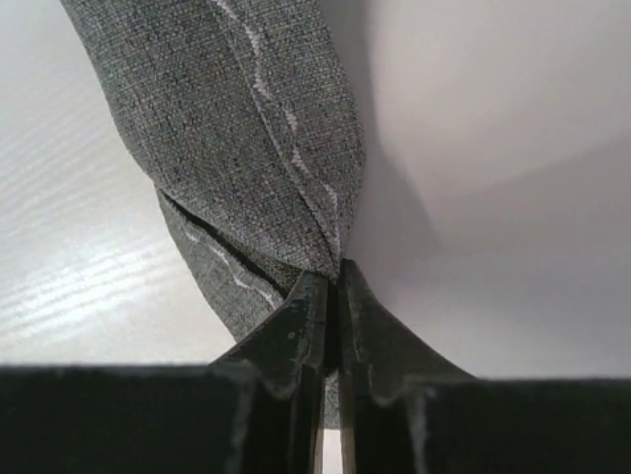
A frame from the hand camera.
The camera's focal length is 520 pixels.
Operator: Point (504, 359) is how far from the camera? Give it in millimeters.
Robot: 143 millimeters
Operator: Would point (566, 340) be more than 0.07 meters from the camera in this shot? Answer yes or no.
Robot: Yes
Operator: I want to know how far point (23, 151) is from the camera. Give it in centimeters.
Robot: 19.2 centimeters
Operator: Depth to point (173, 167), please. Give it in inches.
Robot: 5.3 inches
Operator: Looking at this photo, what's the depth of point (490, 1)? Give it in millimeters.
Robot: 120 millimeters
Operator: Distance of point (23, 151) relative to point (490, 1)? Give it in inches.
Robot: 6.6 inches
